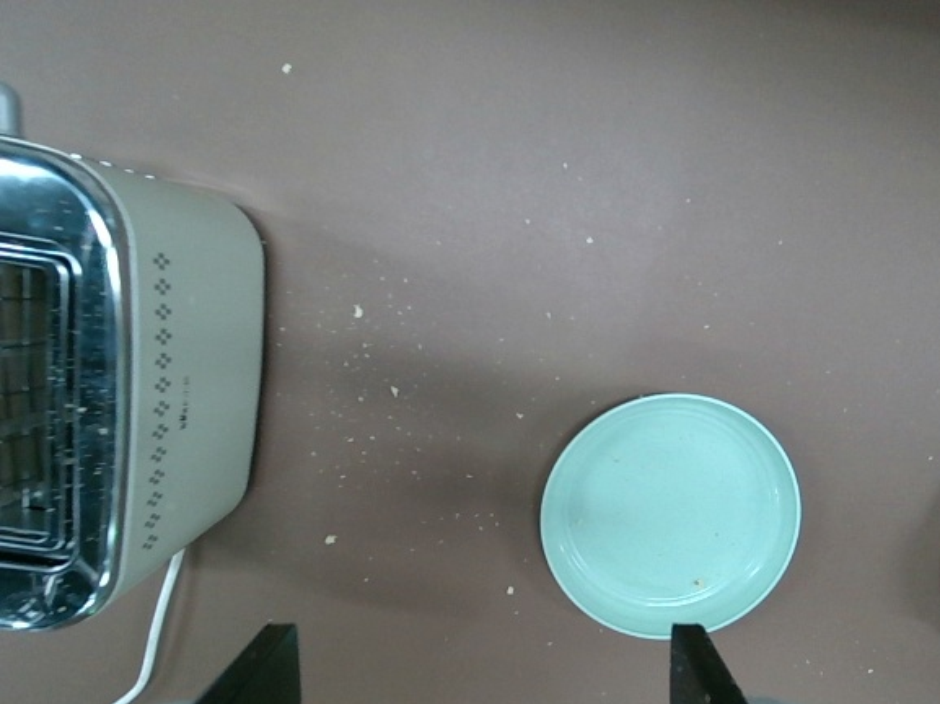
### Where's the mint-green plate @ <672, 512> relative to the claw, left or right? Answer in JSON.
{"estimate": "right"}

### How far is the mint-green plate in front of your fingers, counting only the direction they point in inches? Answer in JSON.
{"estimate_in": 13.1}

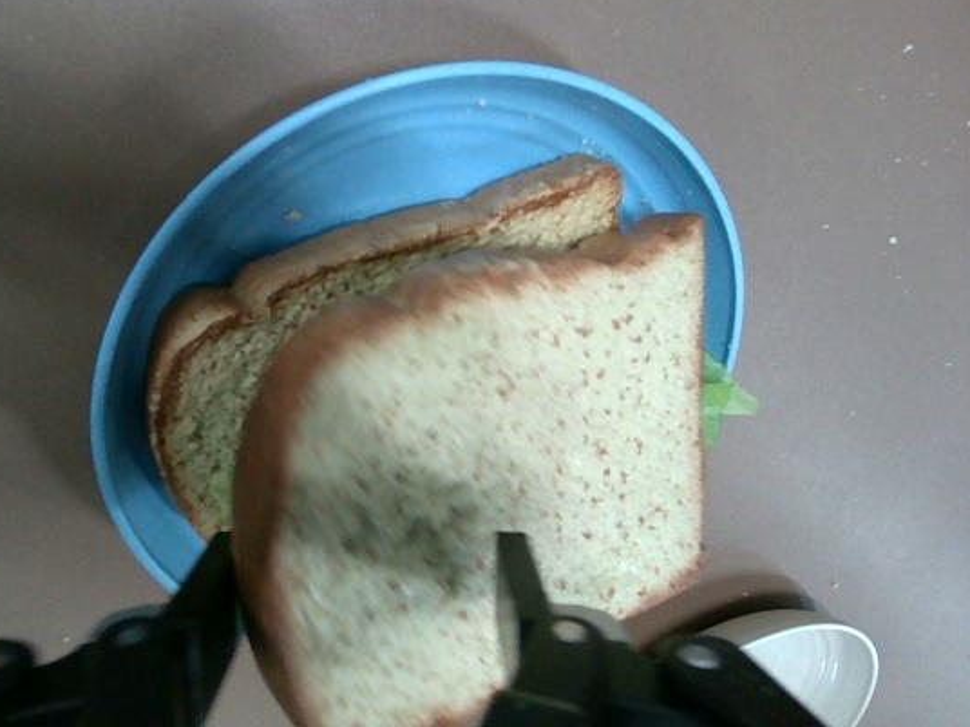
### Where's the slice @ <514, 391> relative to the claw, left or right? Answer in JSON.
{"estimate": "right"}

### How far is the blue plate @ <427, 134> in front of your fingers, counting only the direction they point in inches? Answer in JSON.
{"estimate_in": 1.1}

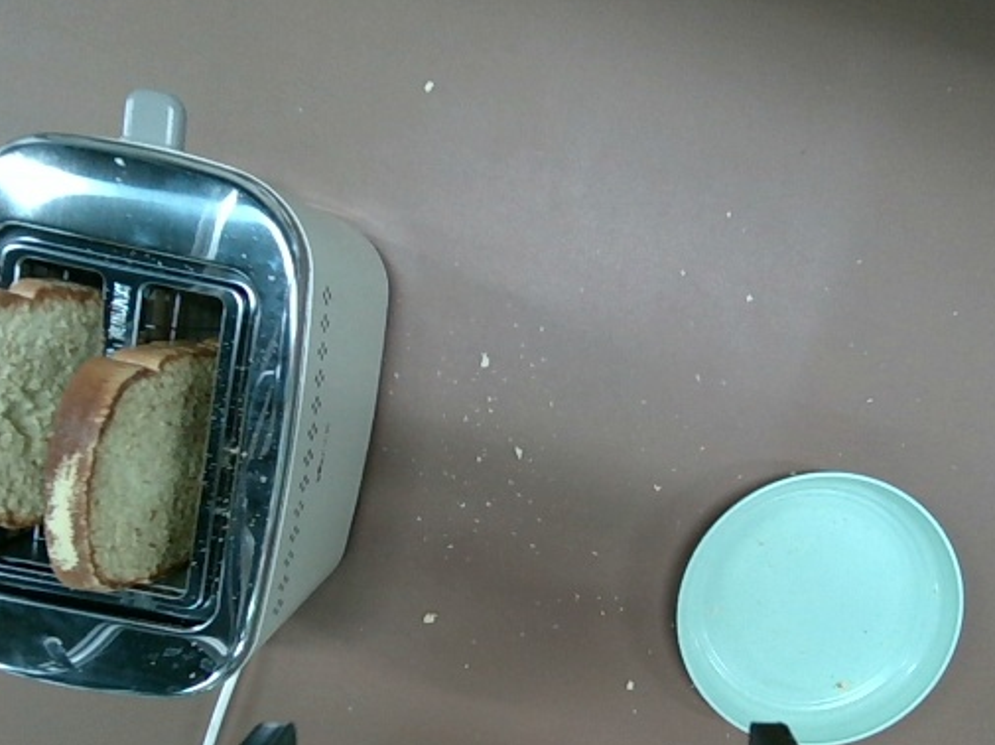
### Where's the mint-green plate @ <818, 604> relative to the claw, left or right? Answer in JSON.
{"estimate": "right"}

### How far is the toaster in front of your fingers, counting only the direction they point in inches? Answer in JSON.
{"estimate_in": 6.7}

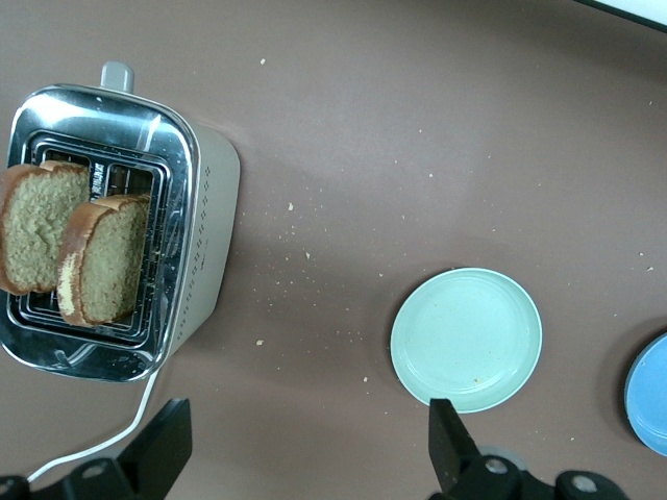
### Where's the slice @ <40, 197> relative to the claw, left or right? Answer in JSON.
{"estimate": "left"}

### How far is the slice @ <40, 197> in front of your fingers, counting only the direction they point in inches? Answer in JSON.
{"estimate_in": 5.9}

